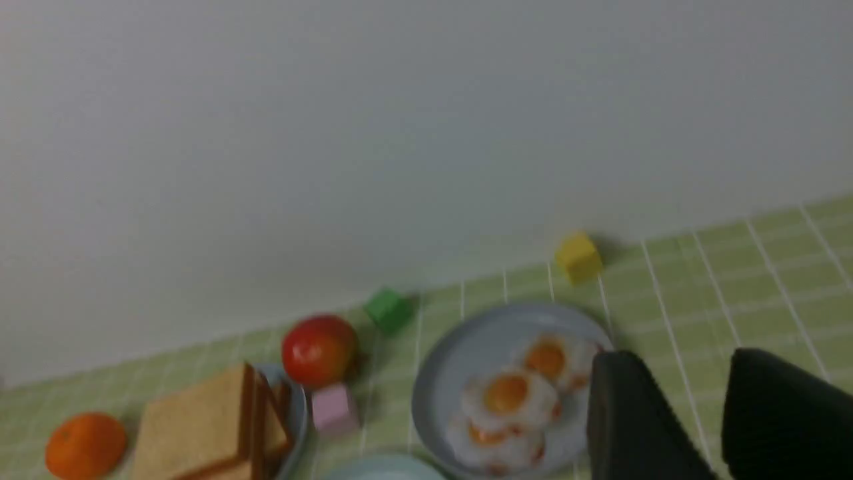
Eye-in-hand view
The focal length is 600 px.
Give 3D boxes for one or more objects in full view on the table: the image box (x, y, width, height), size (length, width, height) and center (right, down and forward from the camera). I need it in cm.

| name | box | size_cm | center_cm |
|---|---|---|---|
| pink cube | [312, 383, 48, 54] | [3.3, 3.2, 2.9] | [-7.1, 14.2, 49.7] |
| red apple | [282, 315, 77, 75] | [6.3, 3.7, 6.2] | [-8.4, 10.4, 52.1] |
| yellow cube | [555, 231, 48, 54] | [3.2, 3.2, 2.3] | [13.0, 1.7, 51.7] |
| green cube | [365, 289, 48, 46] | [3.6, 2.9, 2.3] | [-3.5, 6.7, 56.3] |

